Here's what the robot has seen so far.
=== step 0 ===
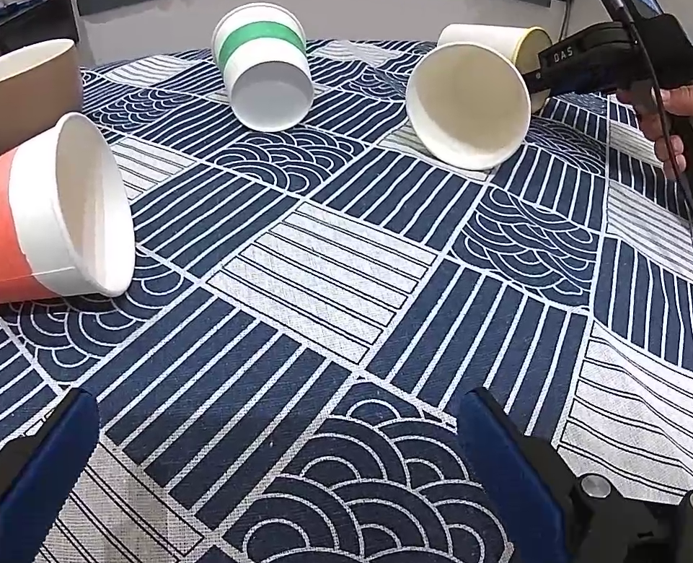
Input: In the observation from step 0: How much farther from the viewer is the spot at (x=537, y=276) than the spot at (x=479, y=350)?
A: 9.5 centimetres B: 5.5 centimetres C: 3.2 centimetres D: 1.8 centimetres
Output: C
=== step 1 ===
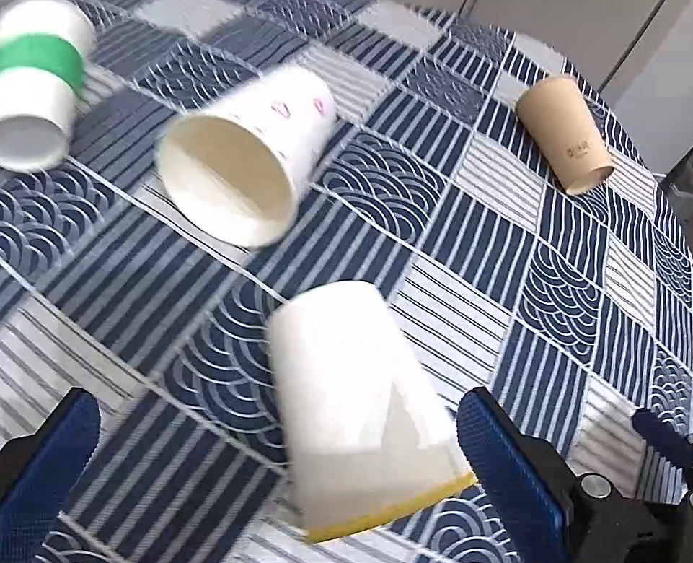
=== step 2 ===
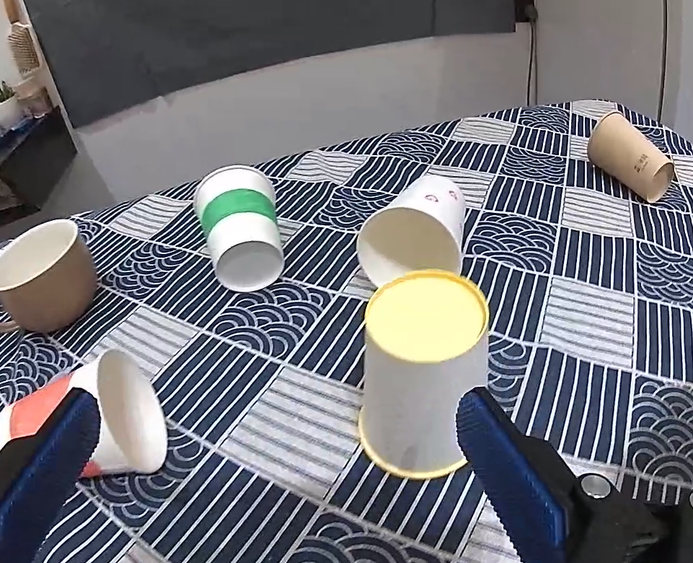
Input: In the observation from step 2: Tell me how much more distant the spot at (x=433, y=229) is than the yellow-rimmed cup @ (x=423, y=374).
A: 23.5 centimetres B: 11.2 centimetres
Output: B
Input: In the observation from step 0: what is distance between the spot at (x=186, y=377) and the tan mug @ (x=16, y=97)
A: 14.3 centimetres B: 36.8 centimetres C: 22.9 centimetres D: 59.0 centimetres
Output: C
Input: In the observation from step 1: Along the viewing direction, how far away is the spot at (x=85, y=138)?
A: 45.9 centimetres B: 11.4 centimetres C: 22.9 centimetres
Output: C
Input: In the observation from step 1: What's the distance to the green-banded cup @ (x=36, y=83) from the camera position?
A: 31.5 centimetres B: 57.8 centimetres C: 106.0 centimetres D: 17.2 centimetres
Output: D
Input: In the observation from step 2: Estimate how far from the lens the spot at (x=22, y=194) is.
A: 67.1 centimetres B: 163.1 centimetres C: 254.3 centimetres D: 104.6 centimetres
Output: A
